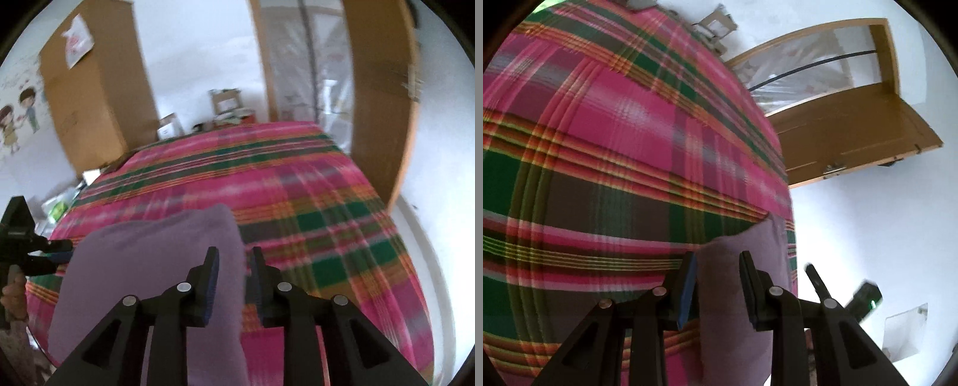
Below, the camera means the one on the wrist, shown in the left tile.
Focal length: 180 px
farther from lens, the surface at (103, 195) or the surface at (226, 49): The surface at (226, 49)
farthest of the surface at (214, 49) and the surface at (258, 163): The surface at (214, 49)
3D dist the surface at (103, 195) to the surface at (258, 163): 16.4 inches
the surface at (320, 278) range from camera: 6.5 inches
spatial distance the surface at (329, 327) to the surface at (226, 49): 60.6 inches
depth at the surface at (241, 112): 45.5 inches
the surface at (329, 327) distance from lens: 2.2 inches
